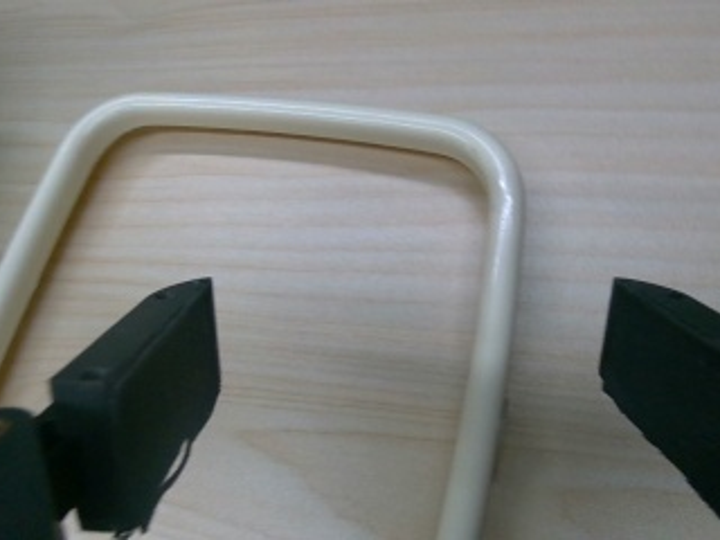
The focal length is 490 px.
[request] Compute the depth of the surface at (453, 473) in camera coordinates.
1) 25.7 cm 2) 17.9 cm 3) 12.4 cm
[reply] 3
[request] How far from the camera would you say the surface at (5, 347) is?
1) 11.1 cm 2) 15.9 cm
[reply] 2
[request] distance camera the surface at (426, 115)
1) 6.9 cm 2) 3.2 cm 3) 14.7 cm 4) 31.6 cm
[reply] 3
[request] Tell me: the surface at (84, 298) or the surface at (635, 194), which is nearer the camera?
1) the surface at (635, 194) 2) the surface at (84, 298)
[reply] 1
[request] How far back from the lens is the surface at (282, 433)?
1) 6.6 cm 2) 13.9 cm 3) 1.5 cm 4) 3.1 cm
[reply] 2
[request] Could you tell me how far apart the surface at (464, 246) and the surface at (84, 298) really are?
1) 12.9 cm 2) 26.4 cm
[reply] 1
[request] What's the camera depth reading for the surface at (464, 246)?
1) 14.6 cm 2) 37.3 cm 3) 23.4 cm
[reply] 1
